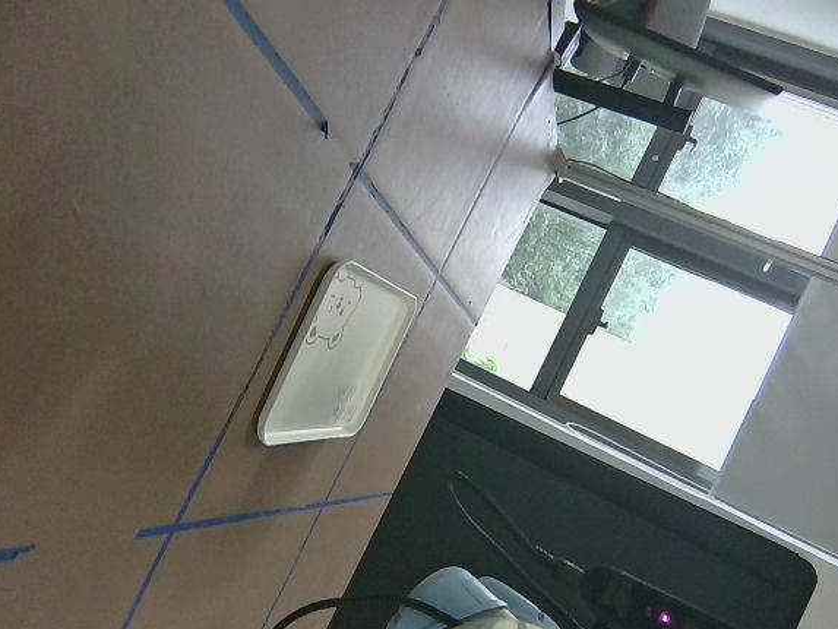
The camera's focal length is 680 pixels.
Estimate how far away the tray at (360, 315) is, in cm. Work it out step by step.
Real span ~ 22.5 cm
Edges: (300, 440), (378, 276)
Span in pixels = sqrt((378 - 300)**2 + (440 - 276)**2) = 182 px
Depth = focal length * real span / span in pixels = 680 * 22.5 / 182 = 84.1 cm
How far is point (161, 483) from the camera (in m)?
0.611
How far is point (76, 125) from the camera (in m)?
0.375
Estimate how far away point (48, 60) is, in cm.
34.4
